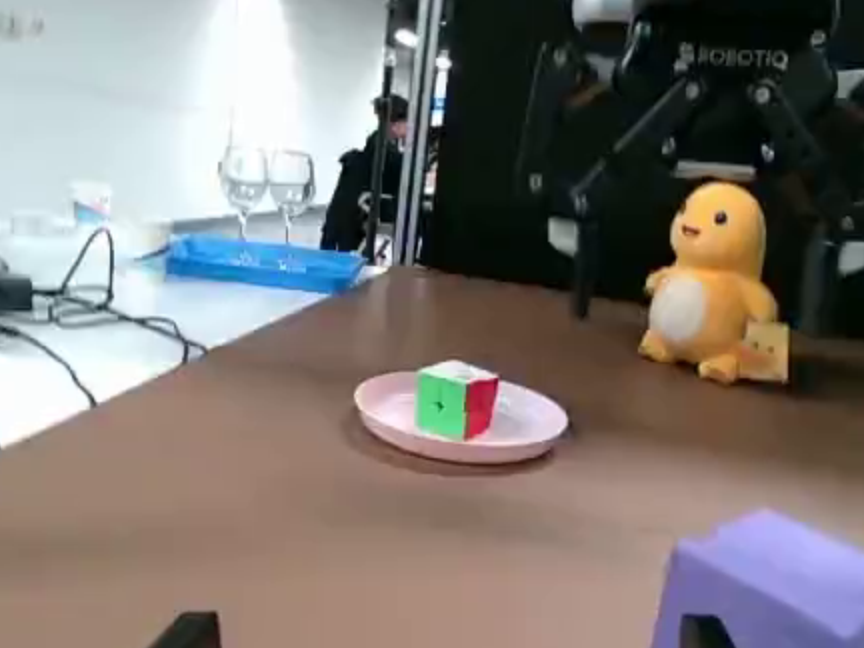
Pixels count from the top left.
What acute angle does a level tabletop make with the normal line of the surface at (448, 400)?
6 deg
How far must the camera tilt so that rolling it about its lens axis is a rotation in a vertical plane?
13 deg
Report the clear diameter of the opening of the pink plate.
6.3 inches
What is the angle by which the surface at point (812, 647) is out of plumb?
2 deg
